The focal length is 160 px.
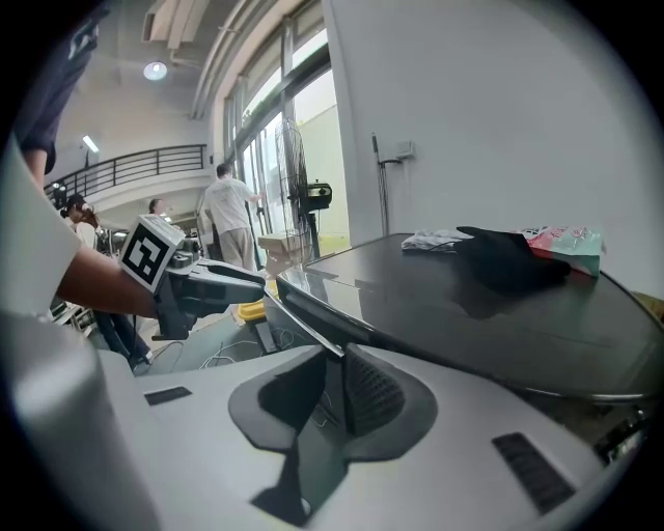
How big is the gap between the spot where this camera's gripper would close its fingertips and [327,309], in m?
0.05

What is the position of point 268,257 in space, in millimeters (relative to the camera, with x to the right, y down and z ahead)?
(-694, -97, 1549)

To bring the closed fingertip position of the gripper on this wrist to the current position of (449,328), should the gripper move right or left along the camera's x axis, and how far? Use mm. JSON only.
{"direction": "right", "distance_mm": 93}

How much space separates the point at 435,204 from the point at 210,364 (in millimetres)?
1899

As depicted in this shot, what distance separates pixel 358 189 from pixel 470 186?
579mm

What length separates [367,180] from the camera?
0.81 m

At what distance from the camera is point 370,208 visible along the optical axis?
0.85 meters

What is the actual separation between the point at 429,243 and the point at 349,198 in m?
0.73

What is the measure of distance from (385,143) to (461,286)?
0.86 metres

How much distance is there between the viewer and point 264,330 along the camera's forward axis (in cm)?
71.3

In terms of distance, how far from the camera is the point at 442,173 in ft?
1.89

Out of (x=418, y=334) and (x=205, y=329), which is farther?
(x=205, y=329)

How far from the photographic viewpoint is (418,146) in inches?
23.36

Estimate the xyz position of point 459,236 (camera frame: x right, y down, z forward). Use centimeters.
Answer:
(26.0, -6.3, 27.8)

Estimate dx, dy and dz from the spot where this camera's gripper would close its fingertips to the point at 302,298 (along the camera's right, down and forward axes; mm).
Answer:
(-31, -17, 71)

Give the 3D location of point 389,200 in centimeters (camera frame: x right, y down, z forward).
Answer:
(28.7, -35.3, 77.5)

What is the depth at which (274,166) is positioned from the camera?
1903 mm

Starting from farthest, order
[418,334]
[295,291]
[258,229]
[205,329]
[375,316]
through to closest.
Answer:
[258,229]
[205,329]
[295,291]
[375,316]
[418,334]

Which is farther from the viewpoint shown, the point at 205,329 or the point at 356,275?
the point at 205,329

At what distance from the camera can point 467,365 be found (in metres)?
0.07

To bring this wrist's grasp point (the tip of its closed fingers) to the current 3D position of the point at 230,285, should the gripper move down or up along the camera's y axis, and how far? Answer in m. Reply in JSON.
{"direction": "up", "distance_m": 0.030}

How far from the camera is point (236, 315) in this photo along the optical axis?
5.188ft

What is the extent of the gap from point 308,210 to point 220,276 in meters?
0.71

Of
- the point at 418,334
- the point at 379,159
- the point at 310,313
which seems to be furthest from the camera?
the point at 379,159

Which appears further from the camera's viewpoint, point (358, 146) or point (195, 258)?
point (358, 146)

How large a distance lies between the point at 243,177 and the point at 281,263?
2.53 m

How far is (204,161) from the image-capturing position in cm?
324.3
